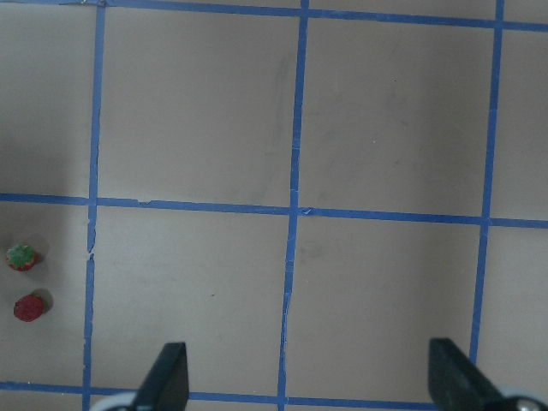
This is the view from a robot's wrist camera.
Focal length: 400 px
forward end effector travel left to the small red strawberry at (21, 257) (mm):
293
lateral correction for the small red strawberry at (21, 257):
left
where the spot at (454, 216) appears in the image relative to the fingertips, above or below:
above
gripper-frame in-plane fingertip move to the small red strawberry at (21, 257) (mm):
309 left and 31 down
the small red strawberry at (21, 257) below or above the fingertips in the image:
above
